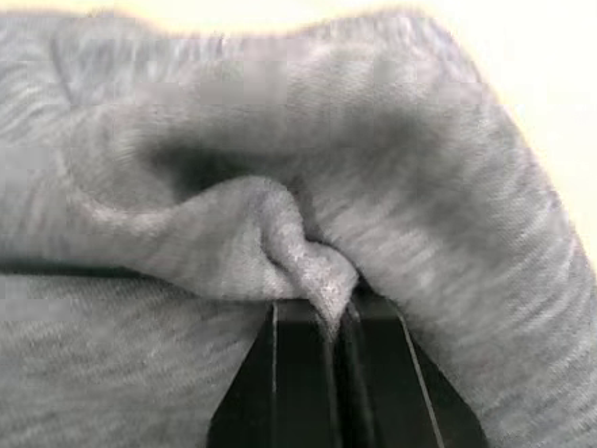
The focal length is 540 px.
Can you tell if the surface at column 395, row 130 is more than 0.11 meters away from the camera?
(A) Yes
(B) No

(B) No

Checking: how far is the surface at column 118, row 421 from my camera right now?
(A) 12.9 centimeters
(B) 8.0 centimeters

(B) 8.0 centimeters

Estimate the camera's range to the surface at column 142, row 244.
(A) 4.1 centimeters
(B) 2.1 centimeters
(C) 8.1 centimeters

(C) 8.1 centimeters

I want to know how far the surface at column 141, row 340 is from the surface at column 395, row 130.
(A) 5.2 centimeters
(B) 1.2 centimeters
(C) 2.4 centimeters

(A) 5.2 centimeters

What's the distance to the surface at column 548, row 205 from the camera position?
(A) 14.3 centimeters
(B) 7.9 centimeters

(B) 7.9 centimeters

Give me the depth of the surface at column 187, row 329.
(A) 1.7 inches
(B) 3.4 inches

(B) 3.4 inches

